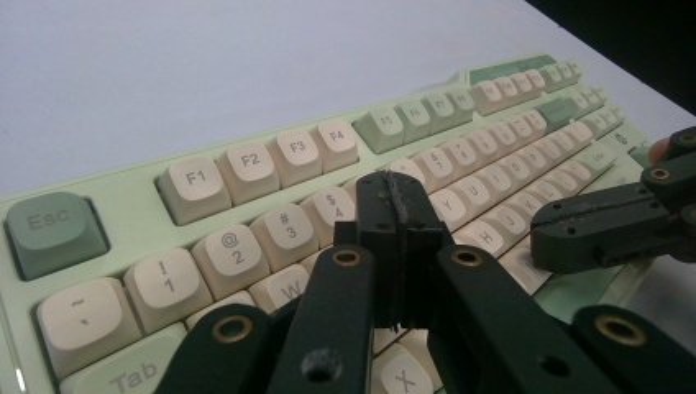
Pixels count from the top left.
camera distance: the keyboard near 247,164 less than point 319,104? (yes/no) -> yes
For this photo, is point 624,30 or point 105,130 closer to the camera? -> point 105,130
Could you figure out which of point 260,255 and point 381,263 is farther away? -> point 260,255
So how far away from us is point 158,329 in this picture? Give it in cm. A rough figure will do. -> 9 cm
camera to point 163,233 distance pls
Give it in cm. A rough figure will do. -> 11 cm
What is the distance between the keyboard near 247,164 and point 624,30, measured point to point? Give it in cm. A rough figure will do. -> 57 cm
